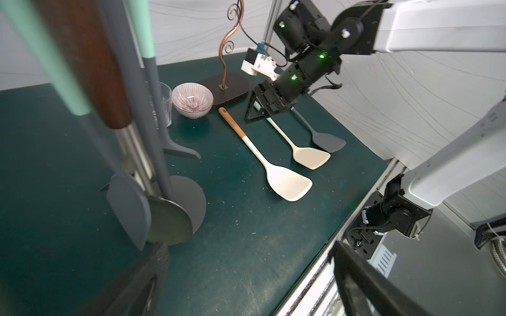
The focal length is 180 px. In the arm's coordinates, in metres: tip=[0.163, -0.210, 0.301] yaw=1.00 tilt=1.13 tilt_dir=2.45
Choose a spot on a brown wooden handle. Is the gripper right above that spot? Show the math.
Brown wooden handle: pixel (72, 19)
Where the gripper would land: (211, 282)
Gap right in the picture ≈ -0.088 m
Gap up in the picture ≈ 0.066 m
Picture right, in the arm's axes = (cos(yaw), sin(yaw)) = (cos(1.00), sin(1.00)) = (0.540, 0.841)
Picture up, in the arm's axes = (-sin(yaw), cos(yaw)) = (-0.841, 0.540)
Move = gap right · picture right + gap up · picture up = -0.088 · (0.540, 0.841) + 0.066 · (-0.841, 0.540) = (-0.103, -0.038) m
Goal = tip + move = (0.163, -0.210) + (-0.103, -0.038) = (0.060, -0.248) m
Distance to move = √((-0.103)² + (-0.038)²) = 0.110 m
Lined up (within 0.02 m)? 0.110 ≥ 0.02, so no
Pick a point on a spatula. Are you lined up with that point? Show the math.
Spatula: pixel (290, 184)
Where the gripper would land: (211, 282)
Gap right in the picture ≈ 0.168 m
Gap up in the picture ≈ 0.188 m
Picture right, in the arm's axes = (cos(yaw), sin(yaw)) = (cos(1.00), sin(1.00)) = (0.540, 0.841)
Picture up, in the arm's axes = (-sin(yaw), cos(yaw)) = (-0.841, 0.540)
Move = gap right · picture right + gap up · picture up = 0.168 · (0.540, 0.841) + 0.188 · (-0.841, 0.540) = (-0.067, 0.243) m
Goal = tip + move = (0.163, -0.210) + (-0.067, 0.243) = (0.096, 0.033) m
Distance to move = √((-0.067)² + 0.243²) = 0.252 m
Lined up (within 0.02 m)? 0.252 ≥ 0.02, so no
